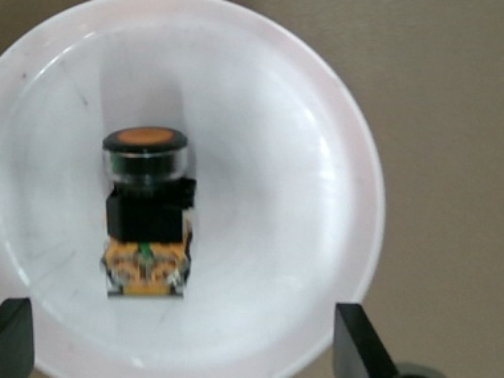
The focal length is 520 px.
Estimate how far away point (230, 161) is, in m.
0.229
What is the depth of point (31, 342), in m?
0.150
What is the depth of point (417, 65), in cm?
22.2
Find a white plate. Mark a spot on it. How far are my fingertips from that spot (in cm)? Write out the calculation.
Where the fingertips would meet: at (188, 314), depth: about 16.4 cm
White plate: at (288, 169), depth: about 22.7 cm
Forward = object depth - fingertip depth = 22.7 - 16.4 = 6.3 cm
Right of the fingertips: about 4.0 cm
Down from the fingertips: about -4.2 cm
Straight-line distance = sqrt(forward^2 + right^2 + down^2) = sqrt(6.3^2 + 4.0^2 + (-4.2)^2) = 8.6 cm
